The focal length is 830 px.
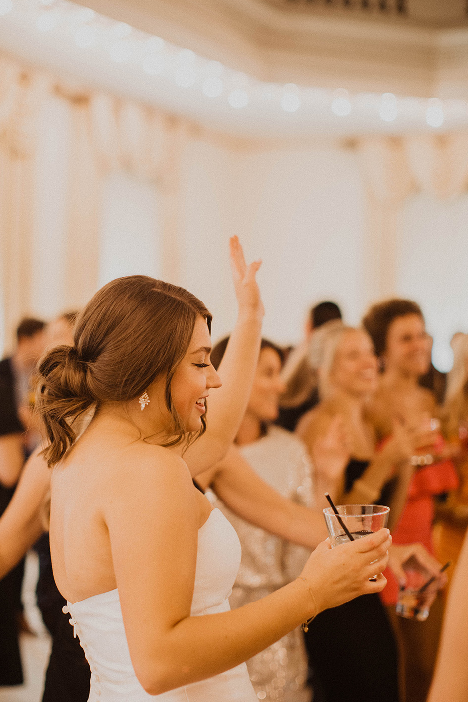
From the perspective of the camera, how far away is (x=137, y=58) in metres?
7.06

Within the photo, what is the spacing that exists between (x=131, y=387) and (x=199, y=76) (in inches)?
255

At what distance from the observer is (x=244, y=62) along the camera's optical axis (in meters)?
7.11

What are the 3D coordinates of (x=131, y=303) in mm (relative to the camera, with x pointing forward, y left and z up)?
(1428, 177, 82)

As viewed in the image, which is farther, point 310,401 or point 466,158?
point 466,158

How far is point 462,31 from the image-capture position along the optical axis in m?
7.58

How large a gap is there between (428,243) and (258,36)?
312 cm

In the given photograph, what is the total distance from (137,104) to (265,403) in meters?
5.93

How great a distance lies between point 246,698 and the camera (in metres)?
1.50

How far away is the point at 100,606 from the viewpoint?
137cm

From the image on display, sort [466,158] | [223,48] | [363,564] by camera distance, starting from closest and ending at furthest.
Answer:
[363,564]
[223,48]
[466,158]

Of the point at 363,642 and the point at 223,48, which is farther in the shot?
the point at 223,48

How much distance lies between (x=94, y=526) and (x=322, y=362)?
90.5 inches

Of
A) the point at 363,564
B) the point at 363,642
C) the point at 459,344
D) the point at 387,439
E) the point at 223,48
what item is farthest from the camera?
the point at 223,48

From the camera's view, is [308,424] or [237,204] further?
[237,204]

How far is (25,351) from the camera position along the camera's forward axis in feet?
16.6

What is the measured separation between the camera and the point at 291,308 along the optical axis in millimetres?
9475

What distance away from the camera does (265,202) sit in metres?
9.45

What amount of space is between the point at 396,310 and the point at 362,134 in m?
5.82

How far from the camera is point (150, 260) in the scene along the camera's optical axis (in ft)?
28.0

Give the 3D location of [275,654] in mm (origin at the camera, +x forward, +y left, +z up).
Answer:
(2640, -135, -982)

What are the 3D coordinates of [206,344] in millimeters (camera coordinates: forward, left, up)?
(1486, 49, 11)

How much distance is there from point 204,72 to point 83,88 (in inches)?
46.0
